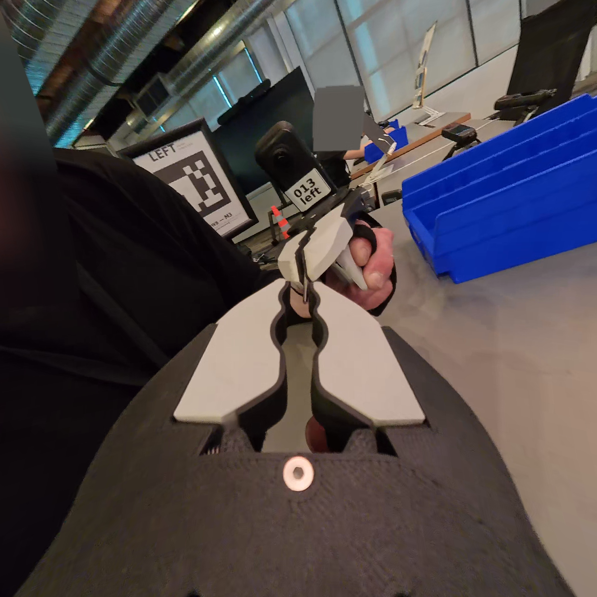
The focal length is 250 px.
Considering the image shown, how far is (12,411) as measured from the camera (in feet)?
0.57

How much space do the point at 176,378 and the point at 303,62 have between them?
535.4 centimetres

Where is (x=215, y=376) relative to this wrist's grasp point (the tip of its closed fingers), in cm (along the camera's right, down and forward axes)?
(-2.5, 3.1, -7.0)

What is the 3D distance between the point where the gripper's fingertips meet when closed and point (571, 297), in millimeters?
267

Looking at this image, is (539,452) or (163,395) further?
(539,452)

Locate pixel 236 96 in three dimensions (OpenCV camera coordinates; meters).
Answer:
(-1.045, -3.402, 4.220)

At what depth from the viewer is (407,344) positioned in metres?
0.09

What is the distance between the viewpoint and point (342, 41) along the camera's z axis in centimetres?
378.0

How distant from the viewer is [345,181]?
2341 millimetres

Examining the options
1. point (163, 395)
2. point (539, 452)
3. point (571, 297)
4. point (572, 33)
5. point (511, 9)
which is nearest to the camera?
point (163, 395)

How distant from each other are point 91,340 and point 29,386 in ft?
0.16

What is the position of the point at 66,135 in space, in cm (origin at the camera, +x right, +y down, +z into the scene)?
(-327.5, -230.4, 353.9)

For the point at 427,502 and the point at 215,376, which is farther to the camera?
the point at 215,376

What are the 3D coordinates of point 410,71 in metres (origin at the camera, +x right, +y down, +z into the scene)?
(1.724, -3.484, 3.842)

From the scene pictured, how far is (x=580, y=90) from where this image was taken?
2.99 metres

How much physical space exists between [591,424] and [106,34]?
170.50 inches

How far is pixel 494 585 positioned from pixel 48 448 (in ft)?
0.86

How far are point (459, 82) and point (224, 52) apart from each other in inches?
140.18

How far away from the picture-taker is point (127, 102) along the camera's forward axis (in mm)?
4131

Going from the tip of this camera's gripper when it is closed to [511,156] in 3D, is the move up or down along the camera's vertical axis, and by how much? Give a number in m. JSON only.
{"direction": "up", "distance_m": 0.211}

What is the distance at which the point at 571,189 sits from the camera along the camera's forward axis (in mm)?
235

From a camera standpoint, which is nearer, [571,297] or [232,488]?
[232,488]

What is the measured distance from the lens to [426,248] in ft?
1.07

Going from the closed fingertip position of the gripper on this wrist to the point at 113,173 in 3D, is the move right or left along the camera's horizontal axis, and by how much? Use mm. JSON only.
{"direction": "left", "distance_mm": 219}

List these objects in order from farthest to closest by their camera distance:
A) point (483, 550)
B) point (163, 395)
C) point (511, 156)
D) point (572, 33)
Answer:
point (572, 33)
point (511, 156)
point (163, 395)
point (483, 550)

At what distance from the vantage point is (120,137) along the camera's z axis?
457.8 centimetres

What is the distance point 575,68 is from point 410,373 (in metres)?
1.29
